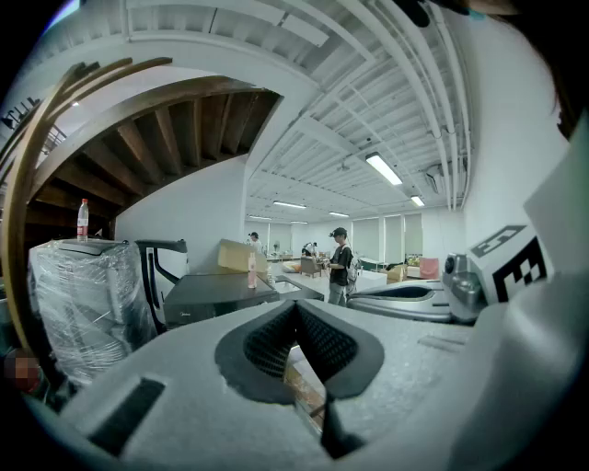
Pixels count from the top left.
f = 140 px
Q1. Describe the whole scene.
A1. This is a fisheye view of a bright indoor space with white walls, exposed ceiling pipes and long ceiling lights. A staircase with wooden steps rises on the left above a plastic-wrapped object, and there are grey and dark pieces of equipment around the room. A person in dark clothes and a cap stands in the middle distance, with furniture and other people further back.

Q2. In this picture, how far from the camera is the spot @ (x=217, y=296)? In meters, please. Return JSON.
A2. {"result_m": 0.62}

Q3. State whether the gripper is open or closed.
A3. The gripper looks closed or nearly closed, with its dark fingers coming together at the tips.

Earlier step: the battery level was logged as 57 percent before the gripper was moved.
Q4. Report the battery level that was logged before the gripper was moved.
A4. The logged battery level was 57 percent.

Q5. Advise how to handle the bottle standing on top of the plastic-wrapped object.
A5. Grip it gently around the middle and keep it upright while lifting so that it isn't crushed or tipped over.

